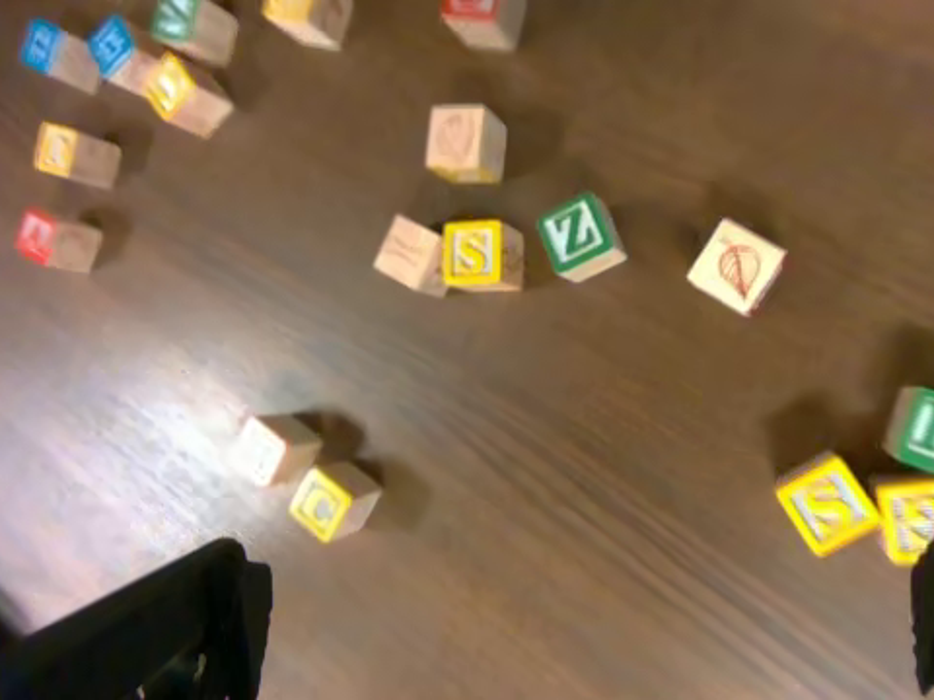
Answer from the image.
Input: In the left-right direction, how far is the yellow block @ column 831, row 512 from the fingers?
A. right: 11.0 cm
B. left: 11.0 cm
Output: A
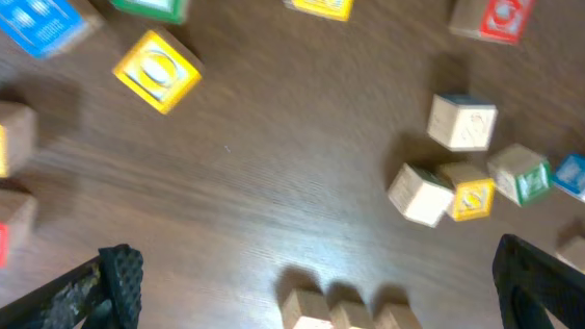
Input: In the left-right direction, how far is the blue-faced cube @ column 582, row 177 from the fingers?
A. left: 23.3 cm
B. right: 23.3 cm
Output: B
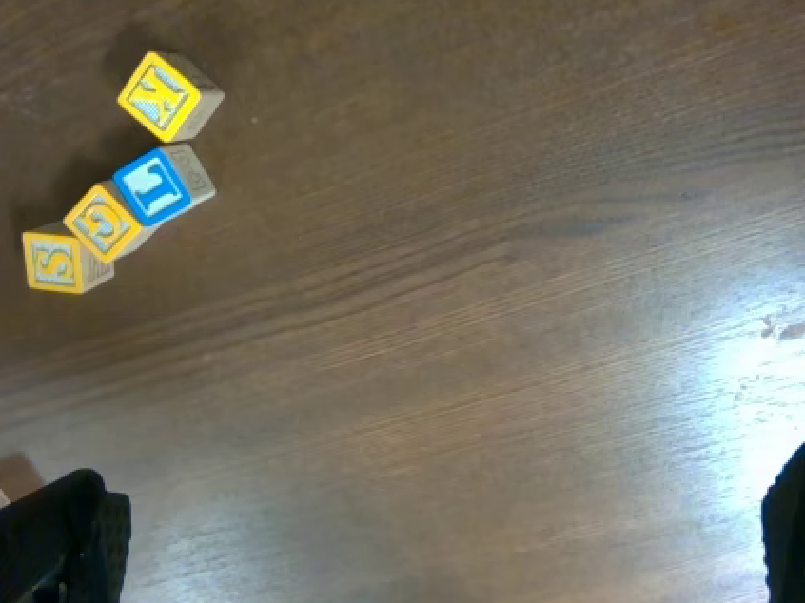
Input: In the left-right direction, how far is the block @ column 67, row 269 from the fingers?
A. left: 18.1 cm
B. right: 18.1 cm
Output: A
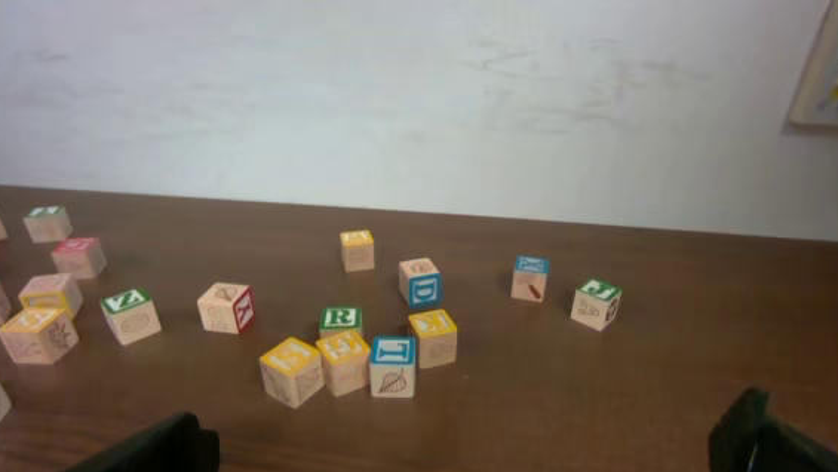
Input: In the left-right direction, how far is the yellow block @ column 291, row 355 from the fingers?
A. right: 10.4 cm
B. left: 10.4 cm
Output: B
